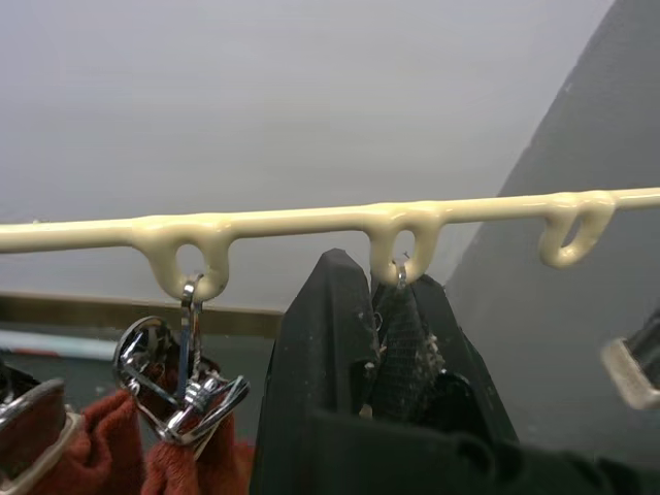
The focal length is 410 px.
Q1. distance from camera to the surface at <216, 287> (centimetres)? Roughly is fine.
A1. 9 cm

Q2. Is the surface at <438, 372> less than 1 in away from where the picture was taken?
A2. No

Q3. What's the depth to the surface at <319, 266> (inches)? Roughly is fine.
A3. 3 in

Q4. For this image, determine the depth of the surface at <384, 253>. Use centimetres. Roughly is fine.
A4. 8 cm

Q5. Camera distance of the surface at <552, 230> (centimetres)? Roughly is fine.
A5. 9 cm

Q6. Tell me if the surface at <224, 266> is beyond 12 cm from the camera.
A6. No

